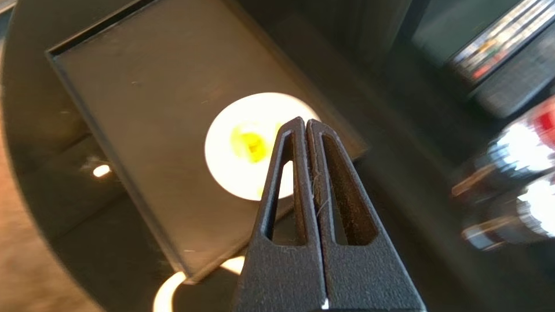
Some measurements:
What's the range from the camera to the point at (110, 229)?
[1] 1.538 m
[2] 0.418 m
[3] 0.218 m
[4] 0.802 m
-> [2]
What's the range from the camera to the dish at pixel (247, 145)?
[1] 0.273 m
[2] 0.432 m
-> [2]
What's the range from the camera to the point at (179, 182)?
[1] 0.431 m
[2] 0.167 m
[3] 0.104 m
[4] 0.268 m
-> [1]
What's the range from the camera to the point at (248, 219)?
[1] 0.411 m
[2] 0.743 m
[3] 0.126 m
[4] 0.228 m
-> [1]
What's the range from the camera to the point at (94, 115)?
[1] 0.999 m
[2] 2.143 m
[3] 0.466 m
-> [3]
What's the range from the camera to the point at (214, 216)?
[1] 0.416 m
[2] 0.228 m
-> [1]
What is the distance between the point at (214, 216) and the dish at pixel (247, 145), measured point to point?
[1] 0.051 m
[2] 0.152 m
[3] 0.088 m
[4] 0.263 m
-> [3]
Range to the point at (476, 136)?
[1] 0.445 m
[2] 1.938 m
[3] 0.928 m
-> [1]
